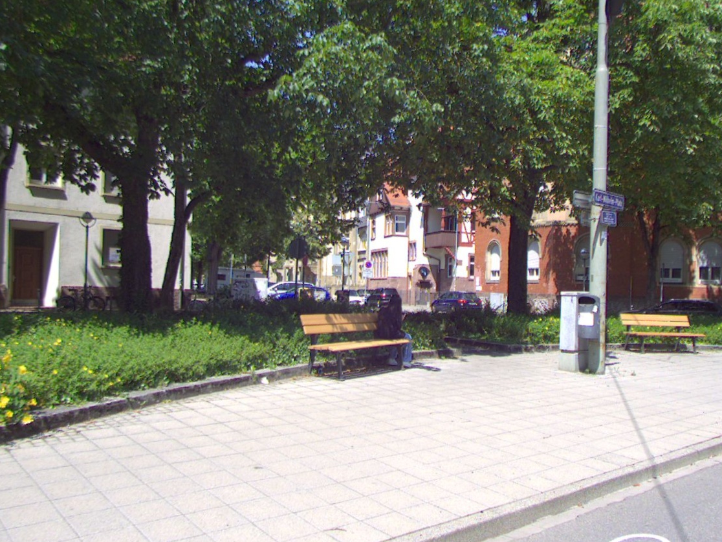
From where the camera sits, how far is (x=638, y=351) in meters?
14.2

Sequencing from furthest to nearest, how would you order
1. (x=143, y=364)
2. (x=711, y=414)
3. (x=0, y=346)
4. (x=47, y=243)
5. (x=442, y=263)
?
(x=442, y=263) → (x=47, y=243) → (x=711, y=414) → (x=143, y=364) → (x=0, y=346)

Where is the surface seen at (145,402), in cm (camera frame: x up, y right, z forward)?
(-128, -219, 642)

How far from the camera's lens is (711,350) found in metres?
15.3

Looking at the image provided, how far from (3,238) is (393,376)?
21.3 m

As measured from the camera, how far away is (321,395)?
7.35 m

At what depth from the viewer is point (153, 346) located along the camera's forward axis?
25.0ft

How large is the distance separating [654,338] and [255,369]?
11317mm

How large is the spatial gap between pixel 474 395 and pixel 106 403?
4.30 meters

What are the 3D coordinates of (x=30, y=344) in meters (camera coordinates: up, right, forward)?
(-0.70, -3.30, 6.32)

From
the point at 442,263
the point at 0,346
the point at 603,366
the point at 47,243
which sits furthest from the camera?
the point at 442,263

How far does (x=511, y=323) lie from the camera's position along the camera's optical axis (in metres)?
15.2

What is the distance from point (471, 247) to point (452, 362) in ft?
150

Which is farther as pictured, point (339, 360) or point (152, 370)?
point (339, 360)

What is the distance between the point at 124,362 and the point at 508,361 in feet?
23.3

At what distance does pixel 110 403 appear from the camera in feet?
19.7

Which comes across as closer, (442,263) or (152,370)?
(152,370)

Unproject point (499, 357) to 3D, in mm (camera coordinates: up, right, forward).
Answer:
(-1559, 2573, 11984)

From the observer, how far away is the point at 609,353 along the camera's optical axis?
1356 cm

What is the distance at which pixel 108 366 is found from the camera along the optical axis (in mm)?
6442

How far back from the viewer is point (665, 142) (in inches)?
600

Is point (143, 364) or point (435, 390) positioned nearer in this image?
point (143, 364)

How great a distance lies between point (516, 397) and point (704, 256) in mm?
32770
